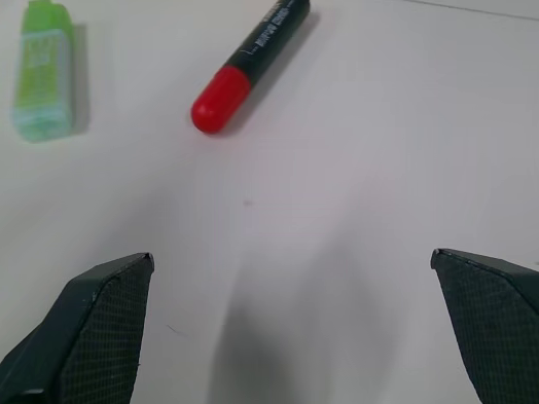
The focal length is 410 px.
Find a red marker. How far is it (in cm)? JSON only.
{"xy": [225, 93], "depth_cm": 18.8}
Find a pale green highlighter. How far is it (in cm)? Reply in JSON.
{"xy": [43, 109], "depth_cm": 19.5}
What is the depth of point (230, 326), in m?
0.138
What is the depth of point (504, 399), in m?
0.073
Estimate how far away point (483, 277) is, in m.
0.080
